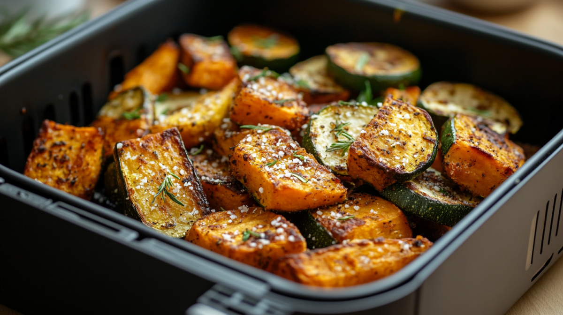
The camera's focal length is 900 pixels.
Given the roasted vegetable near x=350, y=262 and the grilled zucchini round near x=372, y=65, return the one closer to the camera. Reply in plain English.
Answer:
Out of the roasted vegetable near x=350, y=262 and the grilled zucchini round near x=372, y=65, closest to the camera is the roasted vegetable.
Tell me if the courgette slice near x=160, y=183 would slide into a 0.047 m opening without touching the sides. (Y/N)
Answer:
Y
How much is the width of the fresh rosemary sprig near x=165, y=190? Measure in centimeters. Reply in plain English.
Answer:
In reality, the fresh rosemary sprig near x=165, y=190 is 1.1 cm wide.
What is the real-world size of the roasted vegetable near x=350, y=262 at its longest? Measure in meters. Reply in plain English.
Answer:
Based on the photo, the length of the roasted vegetable near x=350, y=262 is estimated at 0.056 m.
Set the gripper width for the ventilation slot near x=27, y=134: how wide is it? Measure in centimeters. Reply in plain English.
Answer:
Width-wise, the ventilation slot near x=27, y=134 comes in at 0.6 cm.
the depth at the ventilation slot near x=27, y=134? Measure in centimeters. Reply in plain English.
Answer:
The camera sees the ventilation slot near x=27, y=134 at a depth of 41.7 cm.
